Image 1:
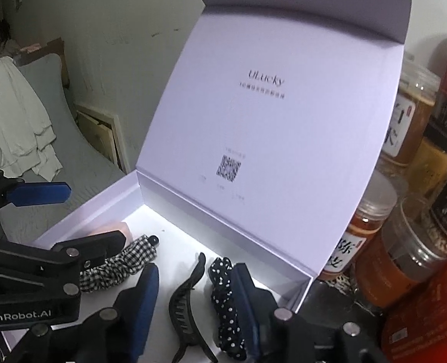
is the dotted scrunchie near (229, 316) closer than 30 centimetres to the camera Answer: Yes
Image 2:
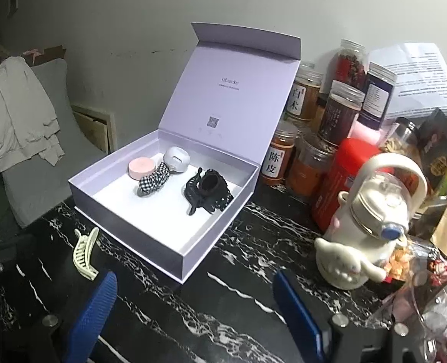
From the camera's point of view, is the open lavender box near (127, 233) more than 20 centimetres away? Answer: Yes
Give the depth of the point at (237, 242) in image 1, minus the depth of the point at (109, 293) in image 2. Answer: 11.8 centimetres
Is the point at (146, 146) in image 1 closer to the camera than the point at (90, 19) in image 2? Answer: Yes
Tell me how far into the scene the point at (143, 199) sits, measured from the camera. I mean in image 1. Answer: 28.7 centimetres
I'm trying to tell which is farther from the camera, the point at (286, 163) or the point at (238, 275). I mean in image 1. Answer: The point at (286, 163)
